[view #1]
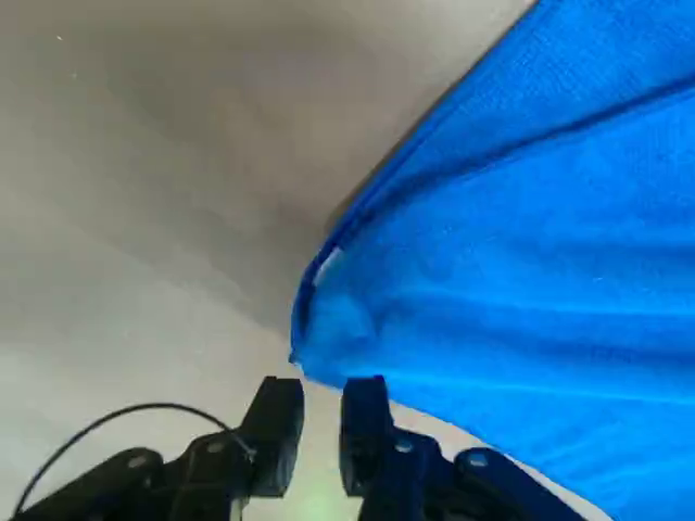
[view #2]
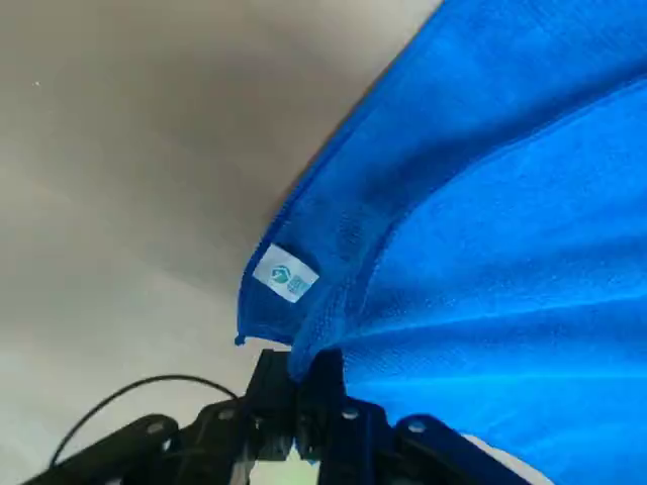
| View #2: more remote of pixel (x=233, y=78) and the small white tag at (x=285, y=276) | The small white tag at (x=285, y=276). |
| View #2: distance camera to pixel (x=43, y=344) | 25.8 cm. |
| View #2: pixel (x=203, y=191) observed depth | 19.2 cm. |
